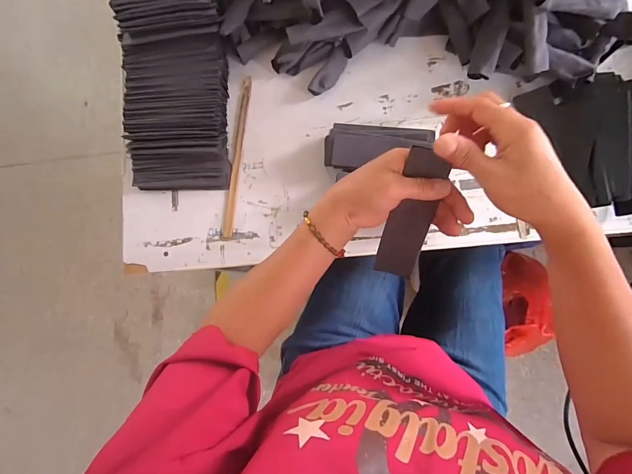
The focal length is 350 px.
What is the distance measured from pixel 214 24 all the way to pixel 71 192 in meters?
1.14

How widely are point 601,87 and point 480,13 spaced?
0.672ft

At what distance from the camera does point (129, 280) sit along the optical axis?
1.37m

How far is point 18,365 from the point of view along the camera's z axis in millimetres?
1512

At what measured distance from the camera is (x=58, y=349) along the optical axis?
1.48 meters

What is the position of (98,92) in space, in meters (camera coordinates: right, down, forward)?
(-0.835, -0.554, 1.337)

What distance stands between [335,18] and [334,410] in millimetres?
532

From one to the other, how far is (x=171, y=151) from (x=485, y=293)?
568 mm

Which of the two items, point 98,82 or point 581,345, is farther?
point 98,82

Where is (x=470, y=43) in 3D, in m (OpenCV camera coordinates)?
(0.238, -0.298, 0.536)

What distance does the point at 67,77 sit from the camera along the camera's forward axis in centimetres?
134.5

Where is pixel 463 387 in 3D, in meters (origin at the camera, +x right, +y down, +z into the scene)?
(0.199, 0.204, 0.471)

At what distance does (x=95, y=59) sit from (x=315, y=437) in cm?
158.3

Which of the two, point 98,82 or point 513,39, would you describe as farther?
point 98,82

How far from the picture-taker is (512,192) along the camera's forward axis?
0.29 metres

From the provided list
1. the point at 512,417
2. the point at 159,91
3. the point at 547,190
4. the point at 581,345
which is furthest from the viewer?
the point at 512,417

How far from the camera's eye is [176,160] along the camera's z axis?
0.55m

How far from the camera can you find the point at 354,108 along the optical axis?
569 mm

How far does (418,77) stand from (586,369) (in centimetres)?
46.4

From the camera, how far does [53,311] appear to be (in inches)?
57.17

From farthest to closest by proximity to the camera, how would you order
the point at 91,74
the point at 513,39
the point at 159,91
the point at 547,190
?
1. the point at 91,74
2. the point at 159,91
3. the point at 513,39
4. the point at 547,190

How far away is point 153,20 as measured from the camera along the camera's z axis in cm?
54.2
